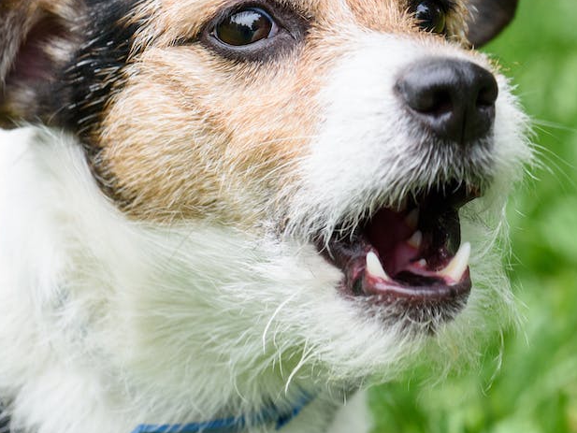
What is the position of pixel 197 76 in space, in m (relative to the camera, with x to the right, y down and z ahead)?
(-0.15, -0.23, 2.29)

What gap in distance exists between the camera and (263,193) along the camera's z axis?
2195 mm

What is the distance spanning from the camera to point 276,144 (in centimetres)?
217

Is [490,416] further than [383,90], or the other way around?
[490,416]

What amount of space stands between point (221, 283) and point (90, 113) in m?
0.38

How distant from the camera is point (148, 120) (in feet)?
7.57

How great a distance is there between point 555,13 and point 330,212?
3.60 meters

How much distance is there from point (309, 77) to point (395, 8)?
1.05 feet

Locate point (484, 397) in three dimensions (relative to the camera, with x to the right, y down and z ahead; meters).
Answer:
(0.49, 0.46, 3.55)

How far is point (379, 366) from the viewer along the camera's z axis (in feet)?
7.11

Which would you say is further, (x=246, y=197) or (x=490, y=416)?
(x=490, y=416)

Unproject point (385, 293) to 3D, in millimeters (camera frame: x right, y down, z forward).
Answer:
(148, 117, 2142)

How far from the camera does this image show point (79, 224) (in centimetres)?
235

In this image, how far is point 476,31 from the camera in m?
2.80

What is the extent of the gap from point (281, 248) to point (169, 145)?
10.1 inches

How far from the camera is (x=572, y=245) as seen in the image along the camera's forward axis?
4234 millimetres

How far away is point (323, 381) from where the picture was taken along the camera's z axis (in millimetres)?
2410

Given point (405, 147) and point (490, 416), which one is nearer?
point (405, 147)

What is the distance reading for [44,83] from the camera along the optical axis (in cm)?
245

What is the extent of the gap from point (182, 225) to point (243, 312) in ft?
0.57

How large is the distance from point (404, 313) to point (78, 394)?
60 cm
